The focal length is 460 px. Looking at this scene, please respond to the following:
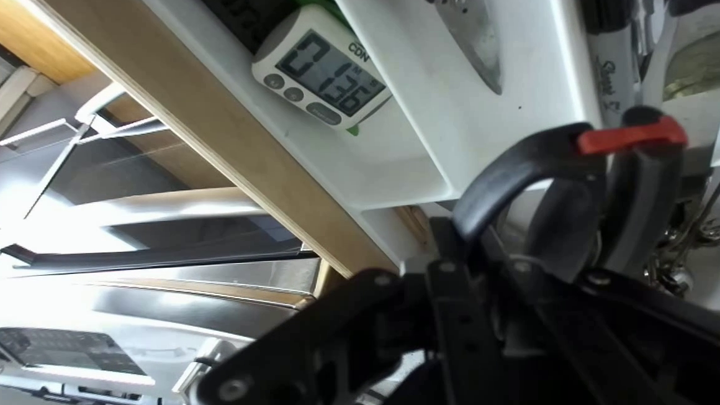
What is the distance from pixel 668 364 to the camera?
0.103 metres

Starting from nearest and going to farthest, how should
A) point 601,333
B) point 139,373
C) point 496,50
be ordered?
point 601,333 → point 496,50 → point 139,373

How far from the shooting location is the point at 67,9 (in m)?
0.211

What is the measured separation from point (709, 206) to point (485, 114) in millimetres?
166

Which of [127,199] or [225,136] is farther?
[127,199]

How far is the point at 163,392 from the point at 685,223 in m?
0.583

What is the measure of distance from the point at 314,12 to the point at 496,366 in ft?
0.725

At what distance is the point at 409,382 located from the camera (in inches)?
3.50

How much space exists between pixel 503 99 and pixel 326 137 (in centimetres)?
13.0

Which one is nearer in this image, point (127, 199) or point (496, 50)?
point (496, 50)

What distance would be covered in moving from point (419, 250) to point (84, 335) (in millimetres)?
392

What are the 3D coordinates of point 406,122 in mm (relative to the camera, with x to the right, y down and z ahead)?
(33, -56, 319)

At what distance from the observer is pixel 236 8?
0.256 m

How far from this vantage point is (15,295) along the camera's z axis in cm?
57.7

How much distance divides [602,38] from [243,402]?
0.725ft

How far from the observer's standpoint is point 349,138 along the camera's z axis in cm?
34.6

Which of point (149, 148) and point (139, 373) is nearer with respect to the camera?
point (139, 373)

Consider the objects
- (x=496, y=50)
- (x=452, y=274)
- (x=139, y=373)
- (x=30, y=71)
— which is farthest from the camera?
(x=30, y=71)

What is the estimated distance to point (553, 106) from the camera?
0.267 meters

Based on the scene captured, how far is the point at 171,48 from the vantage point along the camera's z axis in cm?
25.2

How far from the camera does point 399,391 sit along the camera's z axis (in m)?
0.087

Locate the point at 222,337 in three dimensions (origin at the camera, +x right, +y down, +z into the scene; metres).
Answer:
(-0.118, 0.117, 0.398)

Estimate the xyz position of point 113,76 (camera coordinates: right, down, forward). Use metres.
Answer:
(-0.123, -0.063, 0.231)
